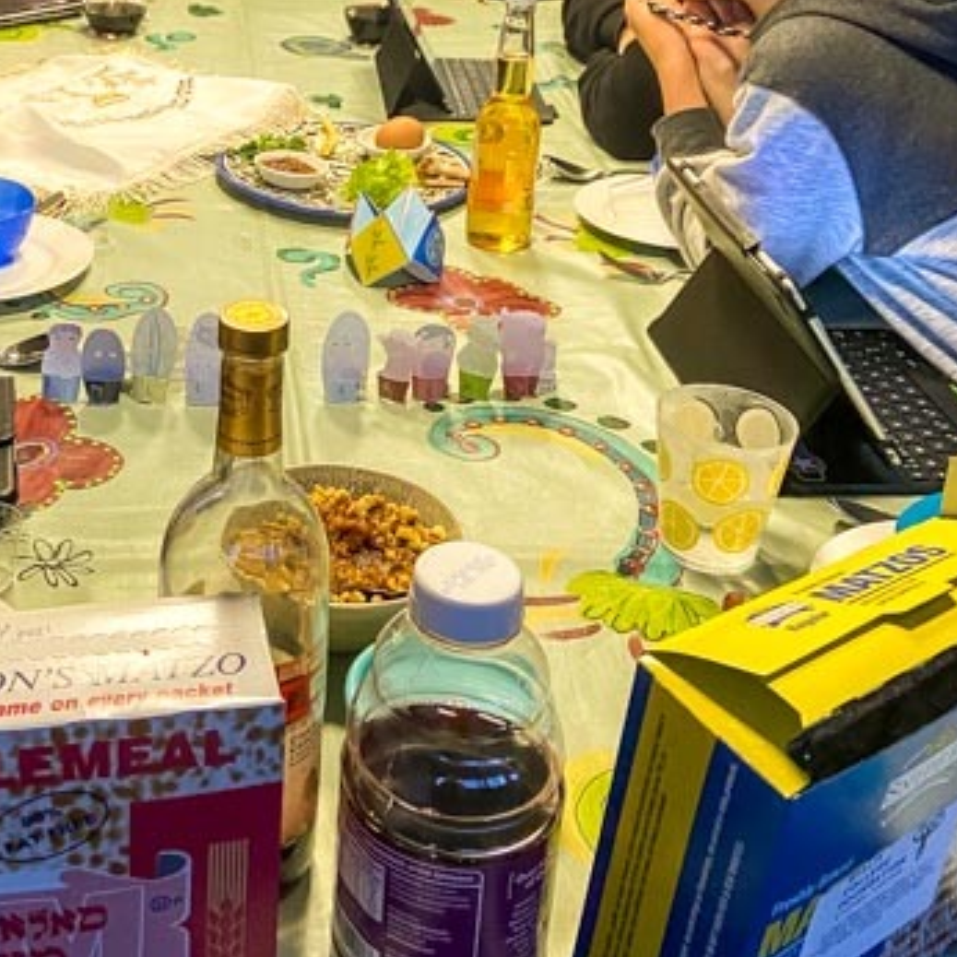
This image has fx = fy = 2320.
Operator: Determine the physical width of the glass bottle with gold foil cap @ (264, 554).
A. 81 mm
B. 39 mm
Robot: A. 81 mm
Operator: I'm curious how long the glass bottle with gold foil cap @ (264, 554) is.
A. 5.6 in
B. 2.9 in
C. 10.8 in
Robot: C. 10.8 in
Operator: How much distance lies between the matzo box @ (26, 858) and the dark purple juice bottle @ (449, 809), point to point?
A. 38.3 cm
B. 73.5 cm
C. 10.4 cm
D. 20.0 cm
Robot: D. 20.0 cm
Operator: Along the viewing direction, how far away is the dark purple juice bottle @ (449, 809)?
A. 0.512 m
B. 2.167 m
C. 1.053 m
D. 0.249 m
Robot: C. 1.053 m
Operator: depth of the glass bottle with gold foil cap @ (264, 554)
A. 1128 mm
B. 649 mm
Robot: A. 1128 mm
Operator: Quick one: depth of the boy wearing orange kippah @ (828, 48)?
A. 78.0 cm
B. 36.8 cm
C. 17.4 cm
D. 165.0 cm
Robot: D. 165.0 cm
